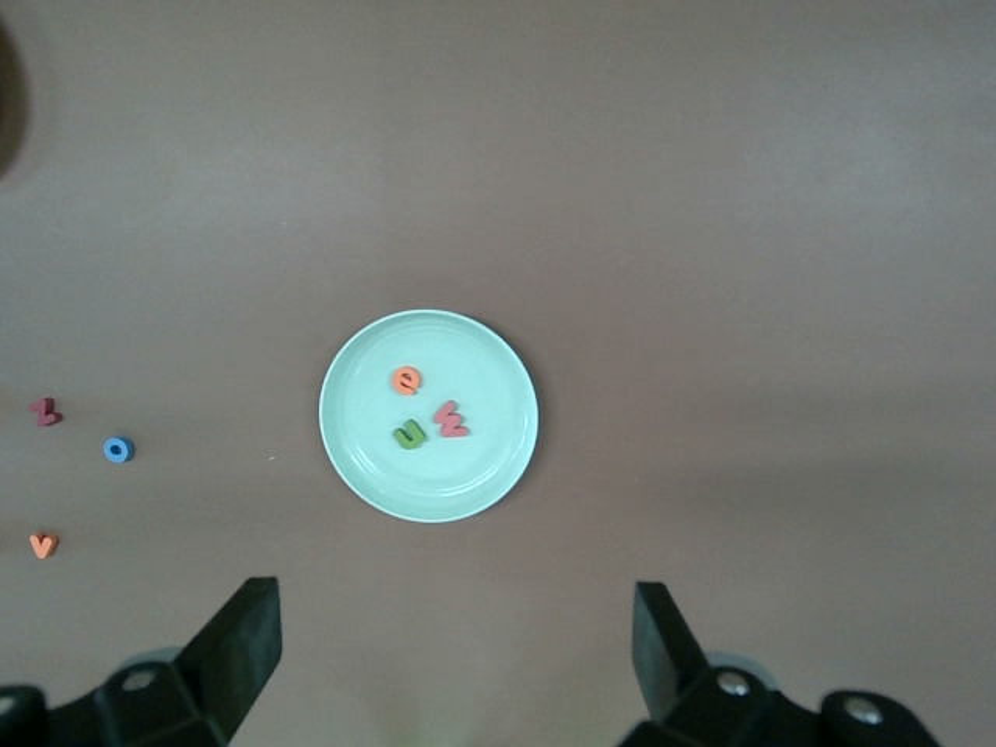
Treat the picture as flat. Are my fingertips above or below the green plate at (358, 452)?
In the picture, the fingertips are below the green plate at (358, 452).
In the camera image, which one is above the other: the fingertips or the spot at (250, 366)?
The spot at (250, 366) appears above the fingertips in the camera image.
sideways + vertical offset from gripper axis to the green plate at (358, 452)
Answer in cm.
Shift 12.1 centimeters to the left and 5.9 centimeters down.
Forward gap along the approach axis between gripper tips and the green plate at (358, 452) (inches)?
I'd say 15.9 inches.
